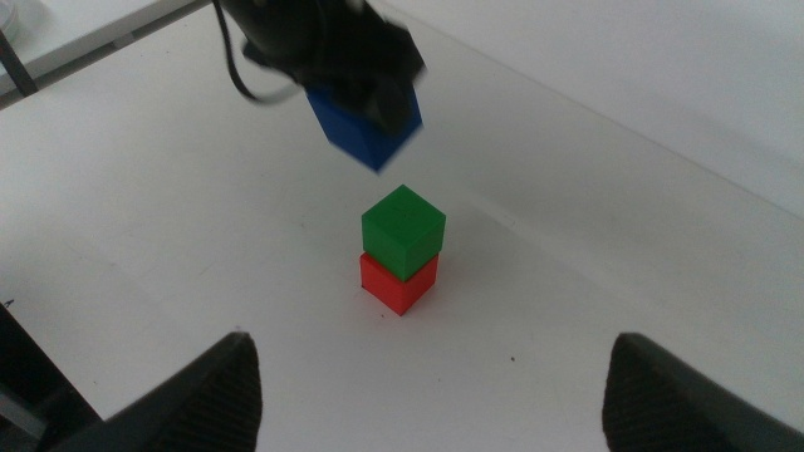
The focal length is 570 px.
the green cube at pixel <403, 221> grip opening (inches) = 2.6
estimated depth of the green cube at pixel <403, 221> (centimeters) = 45.5
